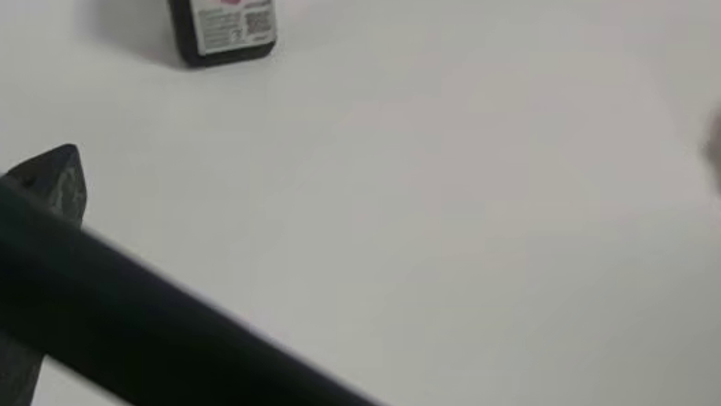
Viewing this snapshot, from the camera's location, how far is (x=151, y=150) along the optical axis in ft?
1.10

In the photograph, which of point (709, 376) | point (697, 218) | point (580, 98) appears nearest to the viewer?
point (709, 376)

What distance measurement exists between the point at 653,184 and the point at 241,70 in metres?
0.17

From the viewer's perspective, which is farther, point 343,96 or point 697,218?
point 343,96

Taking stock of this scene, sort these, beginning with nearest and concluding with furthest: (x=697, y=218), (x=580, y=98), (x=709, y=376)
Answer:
1. (x=709, y=376)
2. (x=697, y=218)
3. (x=580, y=98)

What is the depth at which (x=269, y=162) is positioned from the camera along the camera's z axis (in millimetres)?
330

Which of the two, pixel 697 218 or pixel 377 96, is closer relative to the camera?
pixel 697 218

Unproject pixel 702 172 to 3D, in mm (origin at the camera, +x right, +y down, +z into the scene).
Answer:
(123, -11, 321)

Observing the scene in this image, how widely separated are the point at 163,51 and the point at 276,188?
100 millimetres

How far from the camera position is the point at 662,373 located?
0.864 ft

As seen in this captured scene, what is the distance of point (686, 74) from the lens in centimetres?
36.0

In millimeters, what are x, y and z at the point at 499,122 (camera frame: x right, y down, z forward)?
(53, -31, 342)

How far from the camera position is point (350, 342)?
0.896 feet

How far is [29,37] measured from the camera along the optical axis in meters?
0.39

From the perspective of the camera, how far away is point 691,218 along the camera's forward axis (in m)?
0.31

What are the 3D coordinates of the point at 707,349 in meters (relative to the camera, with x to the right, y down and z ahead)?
(0.105, 0.044, 0.269)

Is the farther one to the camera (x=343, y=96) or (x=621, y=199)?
(x=343, y=96)

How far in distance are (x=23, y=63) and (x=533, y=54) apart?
217 mm

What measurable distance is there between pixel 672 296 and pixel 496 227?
6.1cm

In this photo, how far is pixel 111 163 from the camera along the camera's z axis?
33.1 cm

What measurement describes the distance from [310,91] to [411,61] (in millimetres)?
46

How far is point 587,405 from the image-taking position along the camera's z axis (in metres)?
0.26

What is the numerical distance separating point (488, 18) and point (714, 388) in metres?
0.19
